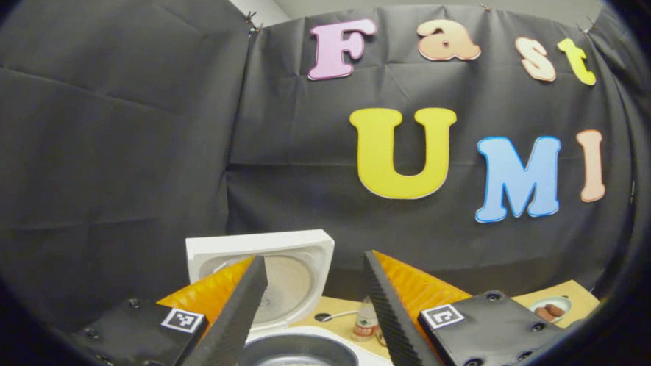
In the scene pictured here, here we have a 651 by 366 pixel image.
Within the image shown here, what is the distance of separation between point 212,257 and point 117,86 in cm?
63.5

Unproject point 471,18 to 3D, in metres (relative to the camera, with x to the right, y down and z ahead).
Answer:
(0.688, -0.794, 0.645)

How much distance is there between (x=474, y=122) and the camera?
663 mm

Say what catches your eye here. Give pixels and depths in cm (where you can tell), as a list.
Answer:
- small bottle [365,323]: 48.8 cm
- plate [551,309]

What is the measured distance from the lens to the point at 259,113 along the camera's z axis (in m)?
0.917

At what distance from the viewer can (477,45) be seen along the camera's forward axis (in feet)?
2.115

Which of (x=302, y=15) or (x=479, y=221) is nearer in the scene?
(x=479, y=221)

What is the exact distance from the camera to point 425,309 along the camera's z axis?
0.084m

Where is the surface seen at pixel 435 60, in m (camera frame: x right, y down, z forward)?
(0.432, -0.507, 0.705)

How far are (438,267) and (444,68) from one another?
80.1 cm

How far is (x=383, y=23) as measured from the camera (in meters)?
0.784

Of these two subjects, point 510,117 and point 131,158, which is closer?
point 131,158

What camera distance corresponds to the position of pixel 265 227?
0.873 meters

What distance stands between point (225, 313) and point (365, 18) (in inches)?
47.24

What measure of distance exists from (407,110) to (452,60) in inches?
12.54

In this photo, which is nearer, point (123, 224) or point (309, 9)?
point (123, 224)

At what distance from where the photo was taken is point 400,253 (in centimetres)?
72.6

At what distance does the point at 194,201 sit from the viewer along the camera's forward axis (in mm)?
783
